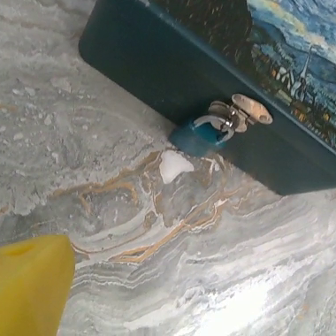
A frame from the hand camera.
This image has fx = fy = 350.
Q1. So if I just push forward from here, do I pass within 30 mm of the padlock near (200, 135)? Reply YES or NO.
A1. YES

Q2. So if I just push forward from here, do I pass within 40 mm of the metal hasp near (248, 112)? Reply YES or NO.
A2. YES

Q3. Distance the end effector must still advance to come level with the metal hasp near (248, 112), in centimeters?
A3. 8.0 cm

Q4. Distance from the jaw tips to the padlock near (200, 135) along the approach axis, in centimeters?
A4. 10.0 cm

